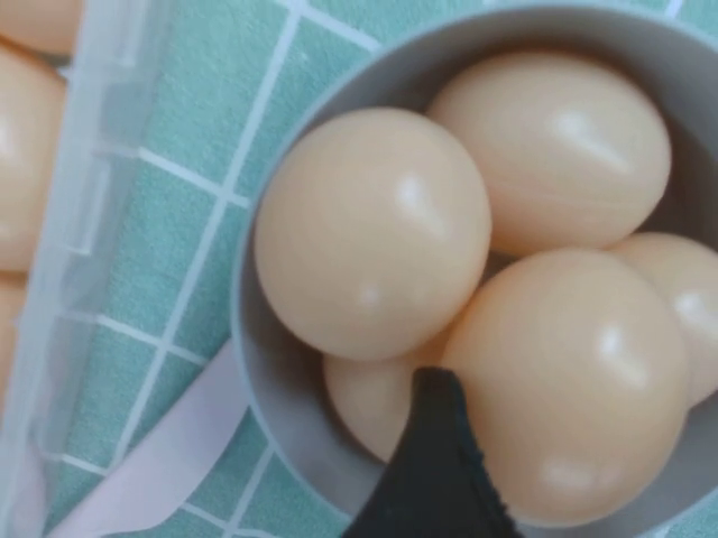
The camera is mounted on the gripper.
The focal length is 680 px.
By my estimate, point (505,237) is 14.1 cm from the camera.
By my estimate, point (53,463) is 18.8 cm from the camera.
Comparing point (274,317) with the egg @ (376,230), the nearer to the camera is the egg @ (376,230).
Relative to the camera, point (637,126) sits at a depth of 13.1 cm.
Measured from the camera, the small round grey matt bowl @ (274,388) is 15.1 cm away.
In this image, the depth of point (45,160) is roughly 14.2 cm.
